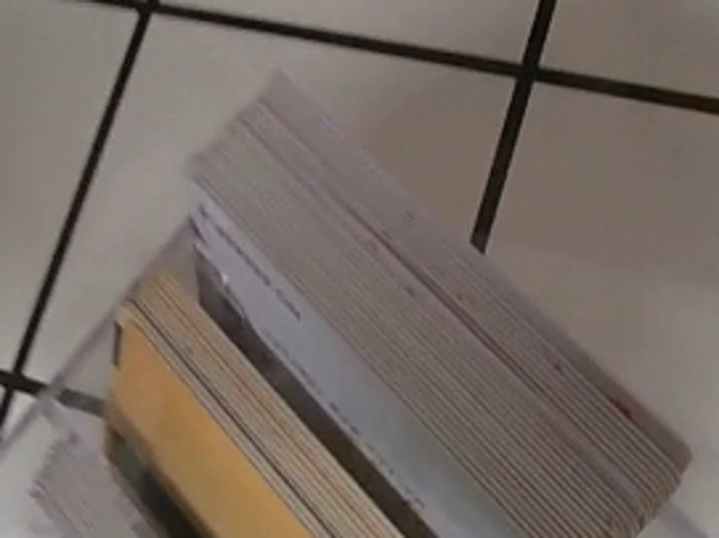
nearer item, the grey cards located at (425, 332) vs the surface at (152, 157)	The grey cards located at (425, 332)
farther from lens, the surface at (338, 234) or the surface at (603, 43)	The surface at (603, 43)
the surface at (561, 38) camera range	9 inches
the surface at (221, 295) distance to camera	7 inches
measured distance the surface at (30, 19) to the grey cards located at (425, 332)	7 inches
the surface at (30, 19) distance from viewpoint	11 inches
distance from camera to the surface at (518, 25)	9 inches
